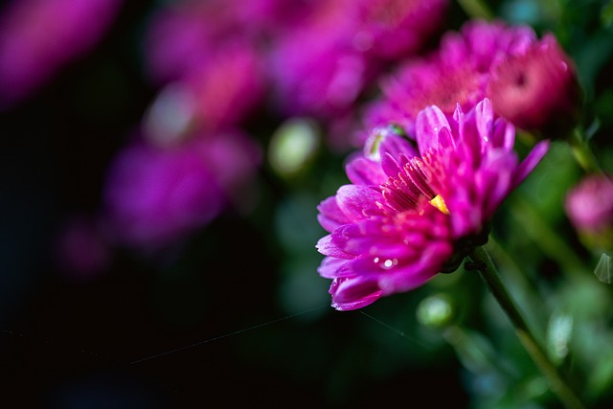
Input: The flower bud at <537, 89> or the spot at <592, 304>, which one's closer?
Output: the flower bud at <537, 89>
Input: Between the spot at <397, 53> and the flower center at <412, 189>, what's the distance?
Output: 0.082 m
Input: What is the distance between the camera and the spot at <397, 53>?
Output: 0.308 m
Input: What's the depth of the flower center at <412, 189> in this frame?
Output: 0.235 m
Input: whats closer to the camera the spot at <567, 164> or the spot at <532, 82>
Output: the spot at <532, 82>
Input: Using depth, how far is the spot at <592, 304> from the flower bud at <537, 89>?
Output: 0.083 m
